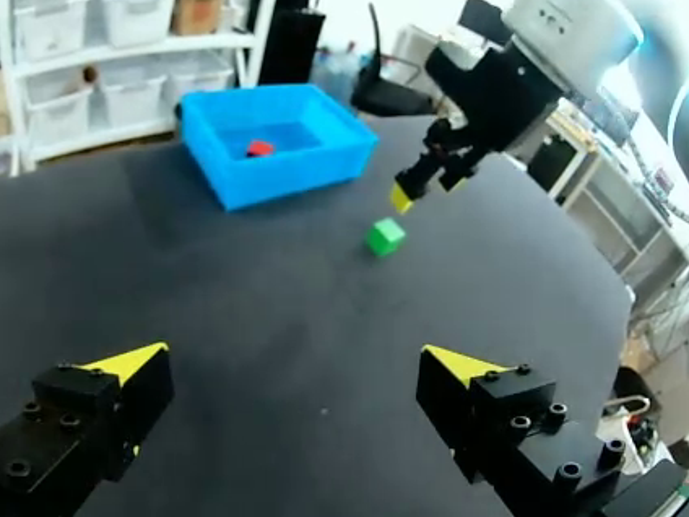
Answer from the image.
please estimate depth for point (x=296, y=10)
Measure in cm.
Around 141.2 centimetres.
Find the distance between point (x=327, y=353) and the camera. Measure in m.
It's 0.312 metres away.
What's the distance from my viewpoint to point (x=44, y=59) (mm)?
The depth is 721 millimetres.
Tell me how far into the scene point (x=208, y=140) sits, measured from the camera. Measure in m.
Somewhere near 0.345 metres.
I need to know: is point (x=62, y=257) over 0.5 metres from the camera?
Nope
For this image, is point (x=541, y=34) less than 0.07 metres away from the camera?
Nope
